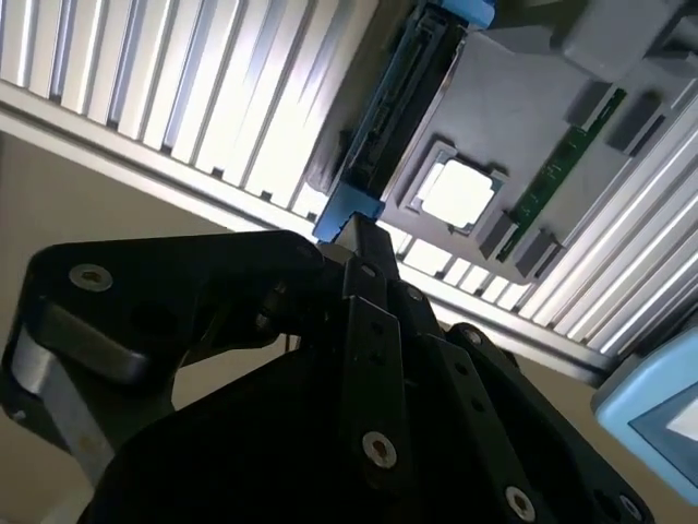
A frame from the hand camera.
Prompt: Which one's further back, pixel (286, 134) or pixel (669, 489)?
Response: pixel (669, 489)

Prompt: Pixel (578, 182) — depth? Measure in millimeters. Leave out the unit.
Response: 316

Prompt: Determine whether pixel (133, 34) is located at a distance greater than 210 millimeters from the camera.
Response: Yes

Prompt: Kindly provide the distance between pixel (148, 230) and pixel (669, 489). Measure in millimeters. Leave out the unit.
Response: 625

